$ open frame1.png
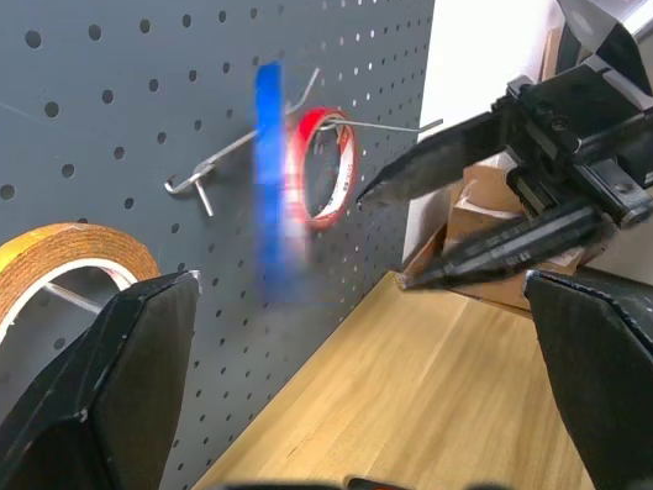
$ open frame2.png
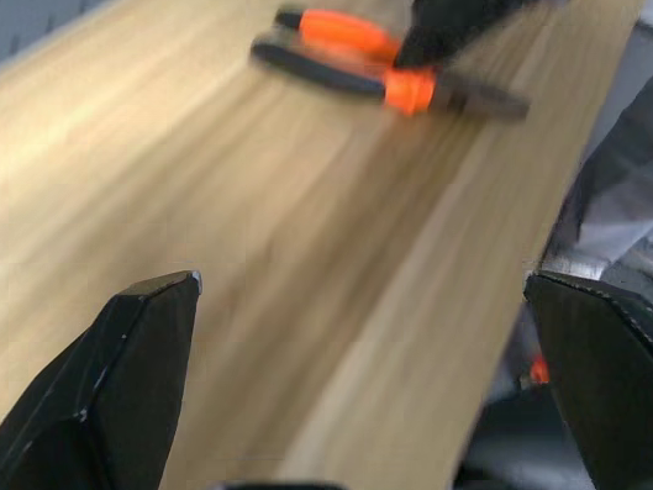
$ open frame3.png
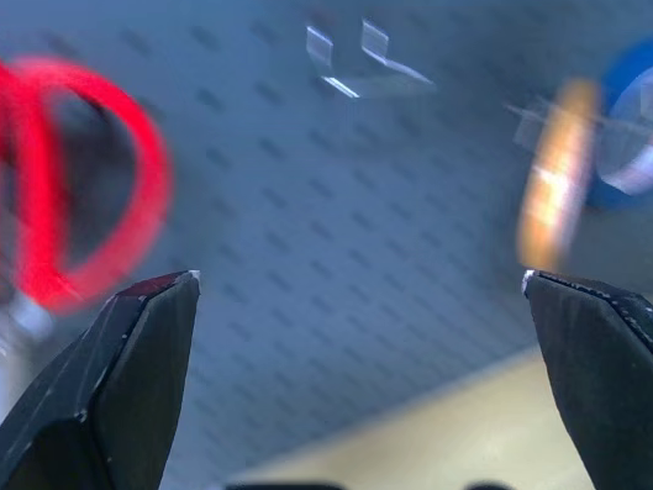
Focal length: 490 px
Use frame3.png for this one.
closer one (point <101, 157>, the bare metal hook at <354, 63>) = point <101, 157>
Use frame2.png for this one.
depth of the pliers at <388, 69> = 10.6 inches
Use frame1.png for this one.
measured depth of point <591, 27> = 6.2 inches
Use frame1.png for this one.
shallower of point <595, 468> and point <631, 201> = point <595, 468>
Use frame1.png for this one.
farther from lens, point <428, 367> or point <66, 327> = point <428, 367>
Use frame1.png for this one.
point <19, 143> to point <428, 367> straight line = 14.4 inches
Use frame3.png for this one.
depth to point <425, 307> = 11.8 inches
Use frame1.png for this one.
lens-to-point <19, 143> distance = 6.9 inches
